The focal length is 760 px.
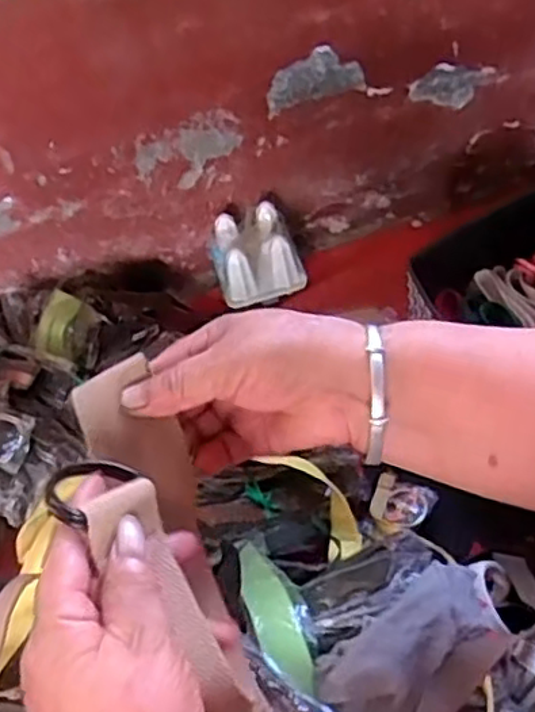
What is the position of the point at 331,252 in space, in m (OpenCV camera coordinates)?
(0.099, -0.164, 1.192)

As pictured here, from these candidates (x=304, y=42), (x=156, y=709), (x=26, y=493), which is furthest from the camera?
(x=304, y=42)

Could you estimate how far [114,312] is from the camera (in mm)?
1100

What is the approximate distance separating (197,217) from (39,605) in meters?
0.890

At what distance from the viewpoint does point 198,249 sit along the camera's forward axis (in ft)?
3.833

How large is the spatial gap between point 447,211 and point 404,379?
3.129 feet

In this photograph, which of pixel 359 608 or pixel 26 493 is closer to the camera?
pixel 359 608

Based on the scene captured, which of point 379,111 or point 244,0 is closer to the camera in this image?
point 244,0

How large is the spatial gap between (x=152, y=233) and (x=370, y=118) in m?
0.358

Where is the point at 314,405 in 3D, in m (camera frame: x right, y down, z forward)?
(0.022, 0.022, 0.353)

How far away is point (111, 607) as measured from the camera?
292 millimetres

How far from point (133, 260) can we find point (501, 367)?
896 millimetres

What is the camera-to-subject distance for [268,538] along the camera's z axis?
2.741ft

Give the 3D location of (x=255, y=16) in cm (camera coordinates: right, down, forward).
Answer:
(-1.6, -42.2, 93.1)

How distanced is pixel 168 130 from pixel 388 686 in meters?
0.730

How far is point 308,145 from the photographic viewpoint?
108.8 centimetres

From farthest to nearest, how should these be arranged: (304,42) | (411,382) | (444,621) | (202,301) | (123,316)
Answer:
1. (202,301)
2. (123,316)
3. (304,42)
4. (444,621)
5. (411,382)

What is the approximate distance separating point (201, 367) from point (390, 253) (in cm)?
92.8

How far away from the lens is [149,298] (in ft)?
3.625

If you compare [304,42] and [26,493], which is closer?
[26,493]

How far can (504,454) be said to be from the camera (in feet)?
1.098

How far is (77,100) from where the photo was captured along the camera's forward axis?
951 mm

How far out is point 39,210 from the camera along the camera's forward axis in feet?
3.449
